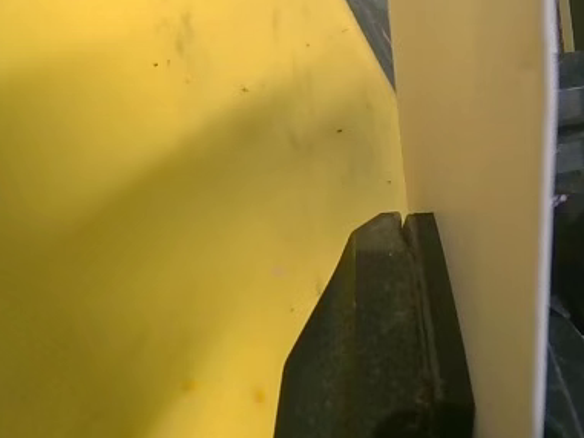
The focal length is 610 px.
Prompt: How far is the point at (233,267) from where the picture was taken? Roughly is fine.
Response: about 194 millimeters

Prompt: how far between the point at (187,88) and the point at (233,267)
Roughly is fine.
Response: about 63 millimeters

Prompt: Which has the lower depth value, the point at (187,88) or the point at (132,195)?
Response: the point at (132,195)

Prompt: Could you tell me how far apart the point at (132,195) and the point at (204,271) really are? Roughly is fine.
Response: about 30 millimeters

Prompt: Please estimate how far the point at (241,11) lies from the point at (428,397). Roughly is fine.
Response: about 224 millimeters

